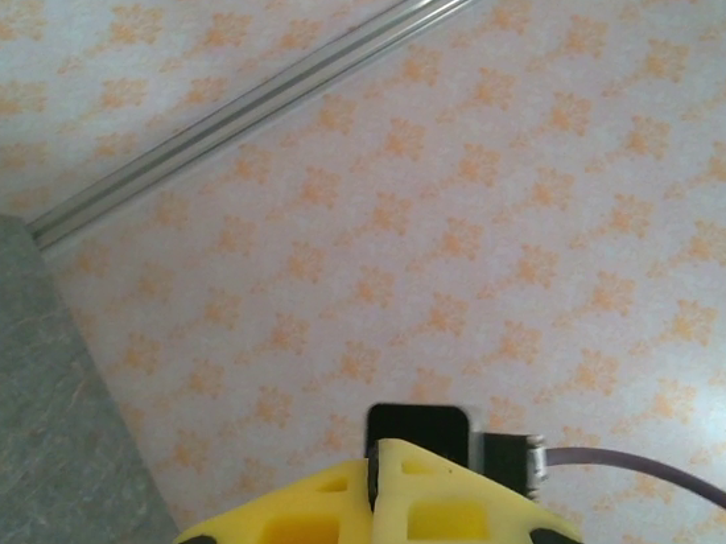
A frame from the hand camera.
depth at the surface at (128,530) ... 54.1cm.
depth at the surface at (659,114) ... 60.8cm.
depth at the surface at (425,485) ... 7.6cm.
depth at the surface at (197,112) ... 62.4cm.
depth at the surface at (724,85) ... 59.9cm.
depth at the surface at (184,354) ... 66.8cm.
